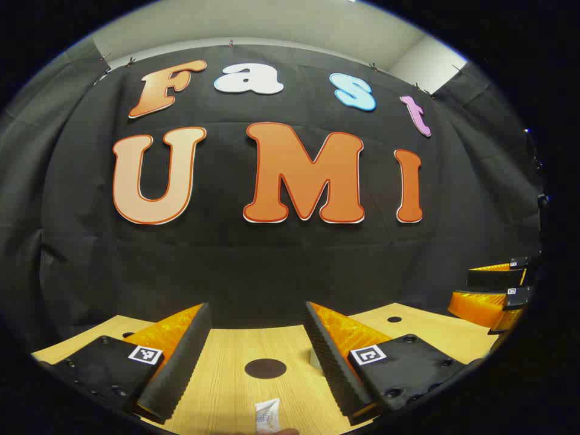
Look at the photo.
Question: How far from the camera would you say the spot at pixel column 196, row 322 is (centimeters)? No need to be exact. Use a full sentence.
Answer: The camera depth at the spot at pixel column 196, row 322 is 10 cm.

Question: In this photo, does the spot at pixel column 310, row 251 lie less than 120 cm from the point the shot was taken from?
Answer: Yes

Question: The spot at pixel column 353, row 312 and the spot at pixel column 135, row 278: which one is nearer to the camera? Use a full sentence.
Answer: Out of the spot at pixel column 353, row 312 and the spot at pixel column 135, row 278, closest to the camera is the spot at pixel column 135, row 278.

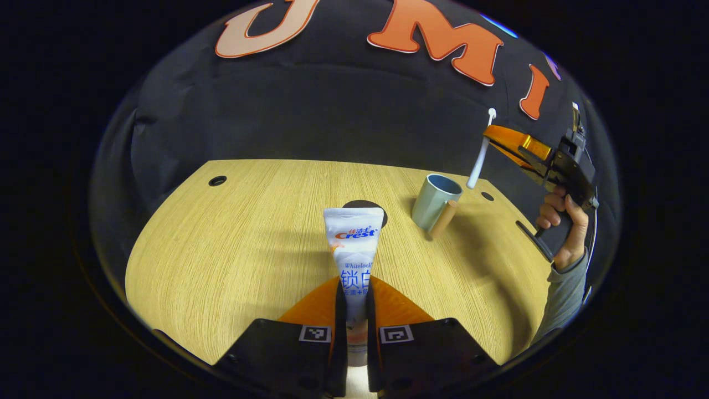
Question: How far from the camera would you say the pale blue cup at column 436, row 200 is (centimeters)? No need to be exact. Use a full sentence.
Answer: The camera depth at the pale blue cup at column 436, row 200 is 35 cm.

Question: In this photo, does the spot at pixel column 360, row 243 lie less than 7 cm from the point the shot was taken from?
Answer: No

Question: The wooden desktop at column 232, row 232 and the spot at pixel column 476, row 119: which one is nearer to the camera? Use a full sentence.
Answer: Out of the wooden desktop at column 232, row 232 and the spot at pixel column 476, row 119, closest to the camera is the wooden desktop at column 232, row 232.

